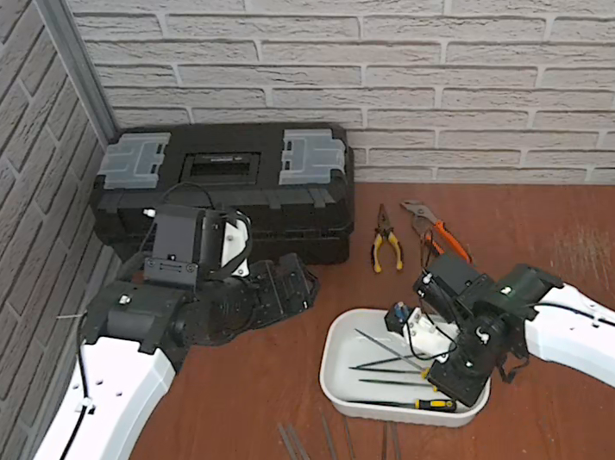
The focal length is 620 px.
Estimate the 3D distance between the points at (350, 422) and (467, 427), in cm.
17.2
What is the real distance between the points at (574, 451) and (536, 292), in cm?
40.3
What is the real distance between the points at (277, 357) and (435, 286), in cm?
41.5
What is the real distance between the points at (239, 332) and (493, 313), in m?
0.269
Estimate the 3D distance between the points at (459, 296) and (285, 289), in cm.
18.9
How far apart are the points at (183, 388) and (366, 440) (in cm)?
29.5
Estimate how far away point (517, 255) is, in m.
1.128
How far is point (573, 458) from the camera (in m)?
0.897
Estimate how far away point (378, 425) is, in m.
0.922
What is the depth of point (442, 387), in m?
0.740
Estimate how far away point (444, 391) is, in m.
0.751
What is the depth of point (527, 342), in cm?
60.2
